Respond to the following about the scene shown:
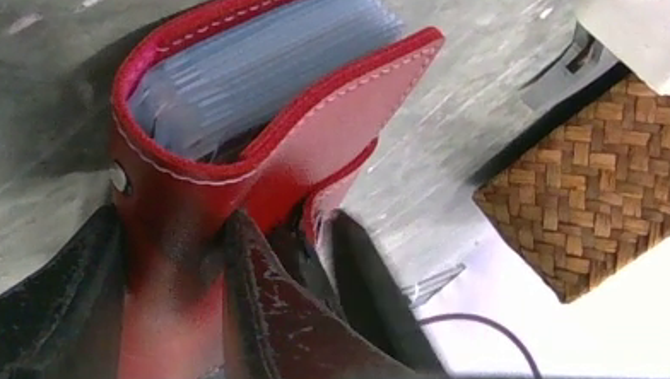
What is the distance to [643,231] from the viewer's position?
422 millimetres

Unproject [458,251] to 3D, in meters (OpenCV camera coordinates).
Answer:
(0.114, 0.059, 0.745)

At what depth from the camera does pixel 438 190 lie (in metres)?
0.42

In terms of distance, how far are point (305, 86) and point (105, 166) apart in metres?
0.05

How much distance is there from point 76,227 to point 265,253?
7.3cm

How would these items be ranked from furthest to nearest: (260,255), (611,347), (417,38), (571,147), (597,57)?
(611,347) > (571,147) > (597,57) > (417,38) > (260,255)

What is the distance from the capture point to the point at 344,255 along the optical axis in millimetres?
173

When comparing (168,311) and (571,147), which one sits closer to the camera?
(168,311)

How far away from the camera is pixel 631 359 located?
34.93 inches

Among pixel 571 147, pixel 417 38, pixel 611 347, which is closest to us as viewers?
pixel 417 38

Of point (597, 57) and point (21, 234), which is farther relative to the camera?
point (597, 57)

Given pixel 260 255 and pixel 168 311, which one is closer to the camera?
pixel 260 255

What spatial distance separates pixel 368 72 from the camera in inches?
5.35

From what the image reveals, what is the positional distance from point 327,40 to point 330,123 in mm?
17

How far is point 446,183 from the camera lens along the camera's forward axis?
1.388 ft

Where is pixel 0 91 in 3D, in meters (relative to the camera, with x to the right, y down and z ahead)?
(-0.054, -0.016, 0.111)

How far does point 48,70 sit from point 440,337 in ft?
2.96

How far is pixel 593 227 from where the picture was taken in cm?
42.8

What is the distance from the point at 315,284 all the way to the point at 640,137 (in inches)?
12.34

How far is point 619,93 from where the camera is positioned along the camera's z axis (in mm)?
423

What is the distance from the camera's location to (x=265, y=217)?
152 millimetres

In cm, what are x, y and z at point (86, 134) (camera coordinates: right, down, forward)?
(-4.9, -1.1, 13.8)
